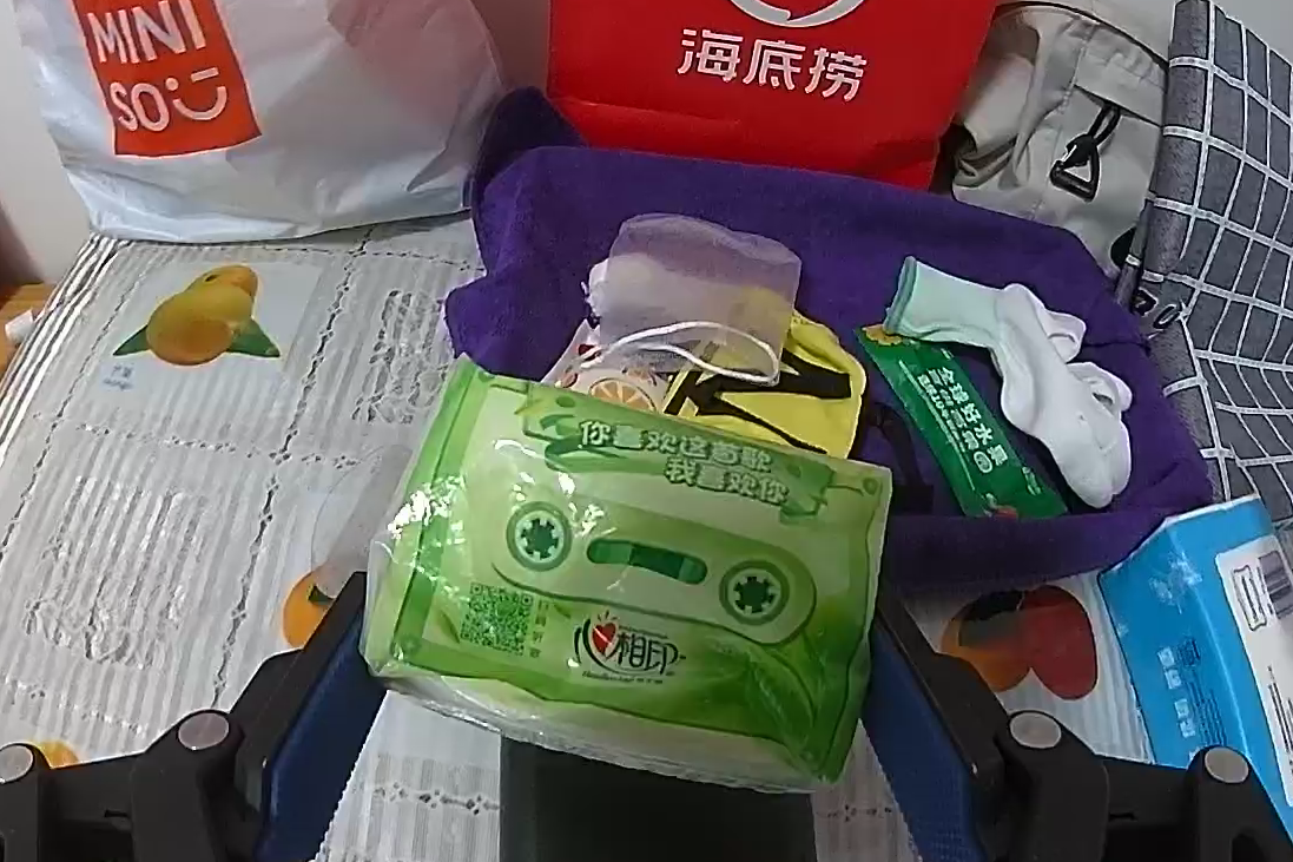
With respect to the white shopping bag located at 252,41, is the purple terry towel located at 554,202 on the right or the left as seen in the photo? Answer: Right
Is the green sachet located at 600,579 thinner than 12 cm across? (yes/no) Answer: Yes
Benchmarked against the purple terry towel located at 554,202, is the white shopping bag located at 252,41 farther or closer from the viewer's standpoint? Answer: Closer
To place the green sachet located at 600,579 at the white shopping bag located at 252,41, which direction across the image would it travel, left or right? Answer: Left
